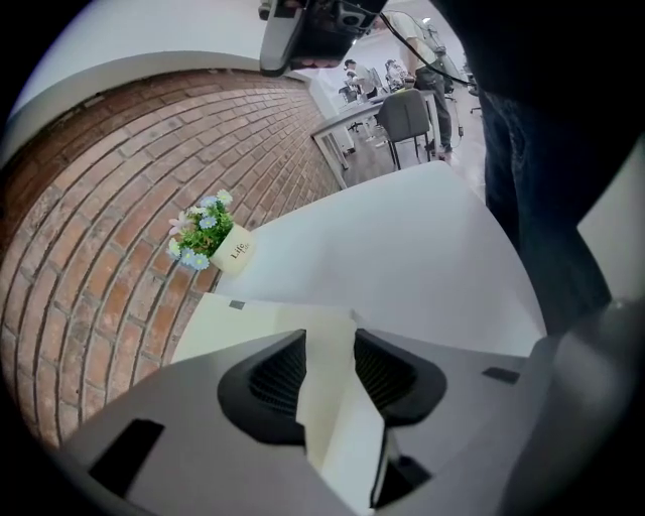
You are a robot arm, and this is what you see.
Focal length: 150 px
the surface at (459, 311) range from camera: 11.3 cm
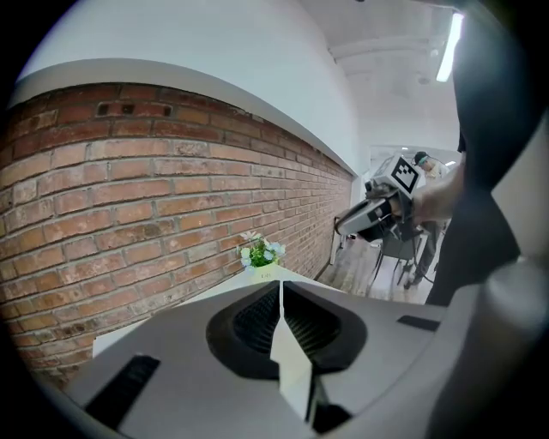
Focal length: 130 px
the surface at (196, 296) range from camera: 40.5 cm
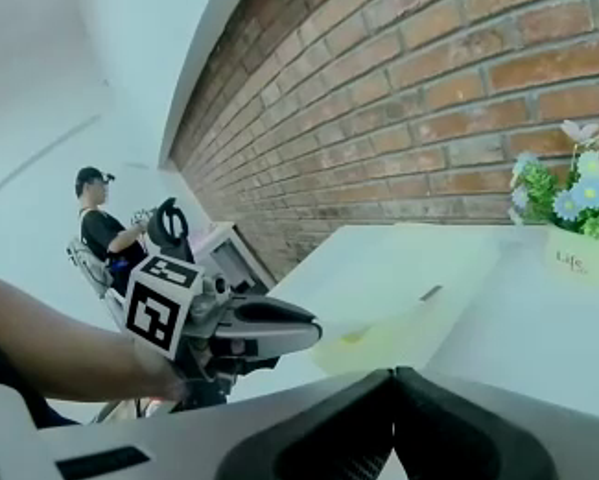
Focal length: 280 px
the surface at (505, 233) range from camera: 42.7 cm
